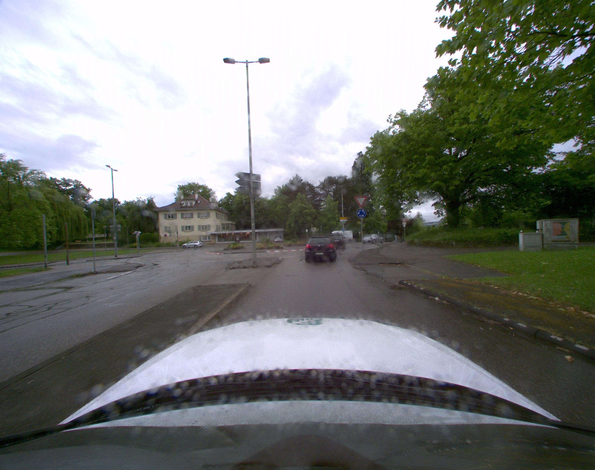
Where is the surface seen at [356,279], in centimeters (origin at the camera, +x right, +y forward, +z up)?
(181, 737, -151)

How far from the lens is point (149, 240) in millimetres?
54456

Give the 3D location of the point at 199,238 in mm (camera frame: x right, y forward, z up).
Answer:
(-25902, 56249, -1212)

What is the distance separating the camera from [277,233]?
58.2m

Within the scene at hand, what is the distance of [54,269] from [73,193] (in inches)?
2827

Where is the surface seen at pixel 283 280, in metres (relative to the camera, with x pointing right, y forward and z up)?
(-0.60, 7.47, -1.55)

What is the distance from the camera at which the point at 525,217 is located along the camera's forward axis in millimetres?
25360

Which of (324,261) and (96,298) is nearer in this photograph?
(96,298)

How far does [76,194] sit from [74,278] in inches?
2953

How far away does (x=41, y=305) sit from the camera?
602cm

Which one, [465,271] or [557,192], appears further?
[557,192]

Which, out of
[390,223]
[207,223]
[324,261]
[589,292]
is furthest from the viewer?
[390,223]

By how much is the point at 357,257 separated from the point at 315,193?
53171mm

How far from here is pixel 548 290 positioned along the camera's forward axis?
4770 mm

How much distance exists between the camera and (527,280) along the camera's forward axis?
5.67 m

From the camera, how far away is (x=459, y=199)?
2157 centimetres

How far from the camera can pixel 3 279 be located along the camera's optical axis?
10.7m

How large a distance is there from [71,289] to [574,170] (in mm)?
29688

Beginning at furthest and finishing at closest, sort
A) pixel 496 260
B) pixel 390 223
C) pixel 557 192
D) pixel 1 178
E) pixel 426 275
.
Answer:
1. pixel 390 223
2. pixel 1 178
3. pixel 557 192
4. pixel 496 260
5. pixel 426 275

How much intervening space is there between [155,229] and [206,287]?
62006 mm

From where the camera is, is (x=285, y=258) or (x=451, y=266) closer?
(x=451, y=266)

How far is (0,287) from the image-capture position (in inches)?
365

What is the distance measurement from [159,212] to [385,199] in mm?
54888
